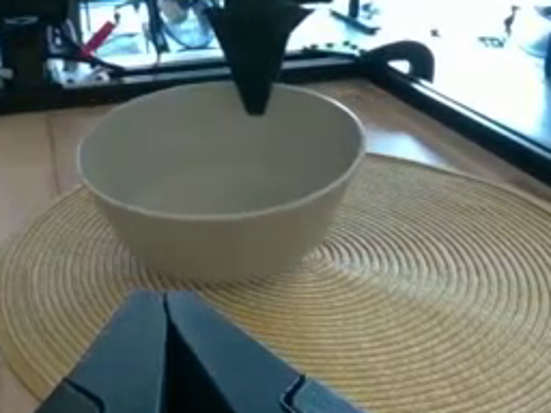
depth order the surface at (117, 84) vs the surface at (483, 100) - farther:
surface at (483, 100)
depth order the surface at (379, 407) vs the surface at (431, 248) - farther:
surface at (431, 248)
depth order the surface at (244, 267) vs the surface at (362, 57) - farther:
surface at (362, 57)
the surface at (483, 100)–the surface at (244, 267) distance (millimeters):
3468
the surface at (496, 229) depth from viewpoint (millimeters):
492
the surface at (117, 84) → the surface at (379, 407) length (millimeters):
498
